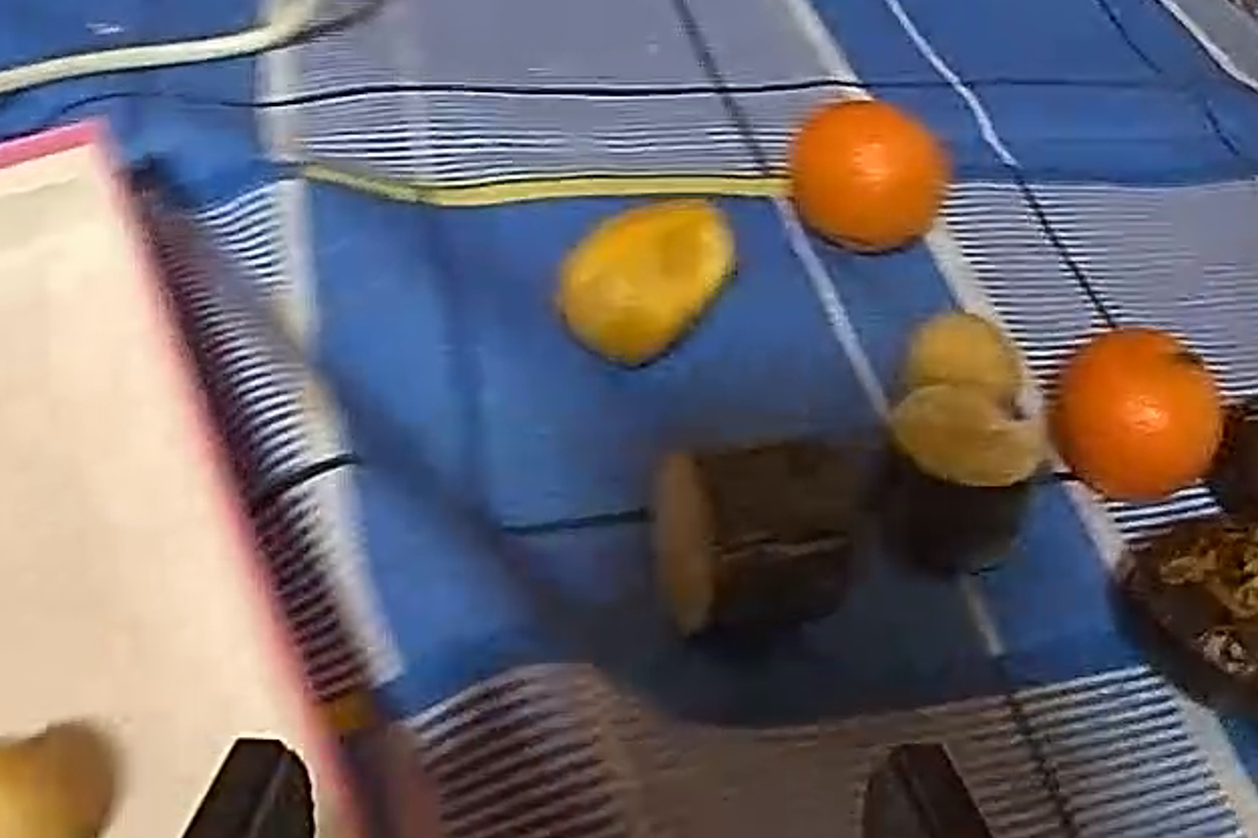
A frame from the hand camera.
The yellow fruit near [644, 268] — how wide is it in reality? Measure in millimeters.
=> 30
